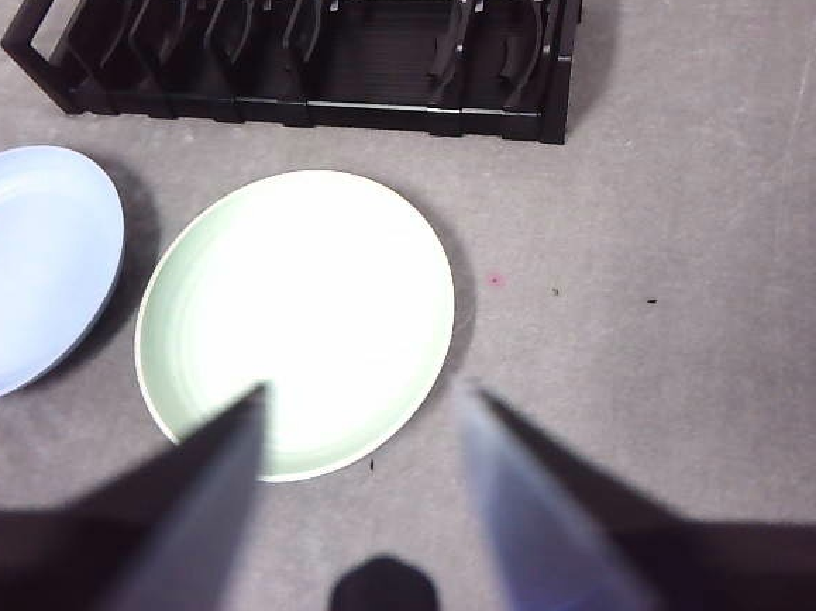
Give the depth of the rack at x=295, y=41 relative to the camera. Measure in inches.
17 inches
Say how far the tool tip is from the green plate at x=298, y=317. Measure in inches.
11 inches
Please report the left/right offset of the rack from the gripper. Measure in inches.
left 2 inches
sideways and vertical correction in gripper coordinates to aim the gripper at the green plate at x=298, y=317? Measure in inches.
left 2 inches, down 4 inches
